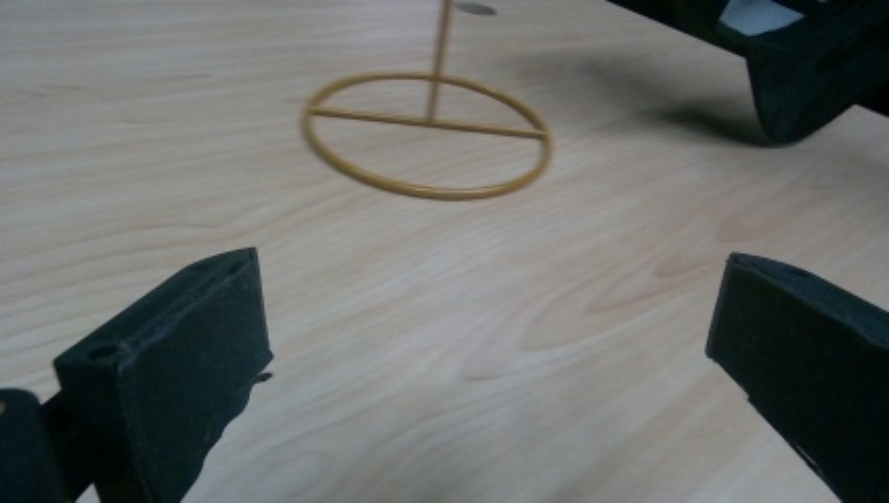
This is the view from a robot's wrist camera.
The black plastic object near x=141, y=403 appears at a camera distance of 0.066 metres.
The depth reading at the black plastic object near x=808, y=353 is 0.082 metres.
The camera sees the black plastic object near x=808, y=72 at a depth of 0.313 metres.
